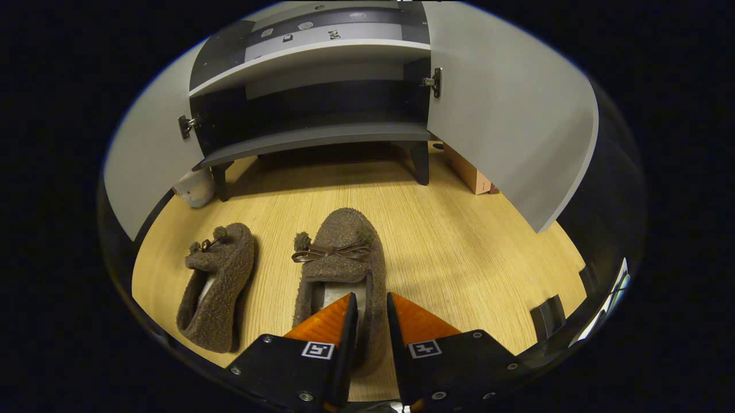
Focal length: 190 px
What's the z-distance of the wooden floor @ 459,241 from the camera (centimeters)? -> 27.2
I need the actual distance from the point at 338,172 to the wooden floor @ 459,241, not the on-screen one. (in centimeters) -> 31.9
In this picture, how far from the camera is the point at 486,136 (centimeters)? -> 15.7
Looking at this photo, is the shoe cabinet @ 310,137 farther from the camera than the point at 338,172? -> No
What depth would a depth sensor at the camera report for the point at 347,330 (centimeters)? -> 8.6
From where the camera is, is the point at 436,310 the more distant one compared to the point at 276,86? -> No
